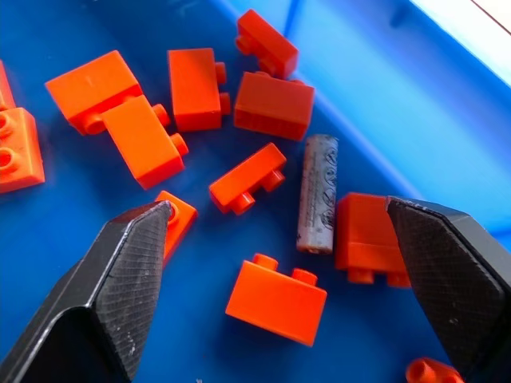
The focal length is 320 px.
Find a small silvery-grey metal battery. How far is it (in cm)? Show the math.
Location: (314, 238)
Edges: (301, 192), (334, 194)
Size in pixels = √((334 - 301)² + (194 - 192)²) = 33 px
True size ≈ 1.3 cm
Distance = focal length · true size / size in pixels = 320 · 1.3 / 33 = 12.6 cm
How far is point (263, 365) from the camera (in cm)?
11.4
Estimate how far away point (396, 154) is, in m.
0.143
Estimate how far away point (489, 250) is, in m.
0.063
